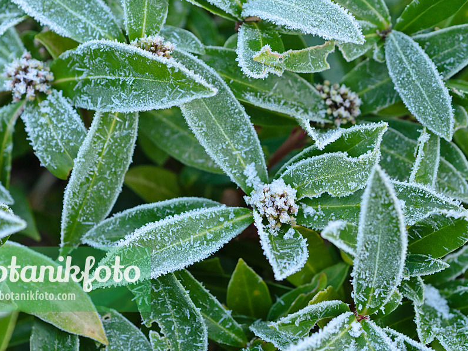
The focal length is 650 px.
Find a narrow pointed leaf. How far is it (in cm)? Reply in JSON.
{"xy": [378, 245], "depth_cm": 28.6}
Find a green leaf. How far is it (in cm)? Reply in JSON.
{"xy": [117, 75], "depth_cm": 31.7}
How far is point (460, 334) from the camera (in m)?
0.324
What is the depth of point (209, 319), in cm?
32.9
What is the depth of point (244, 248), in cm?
39.1
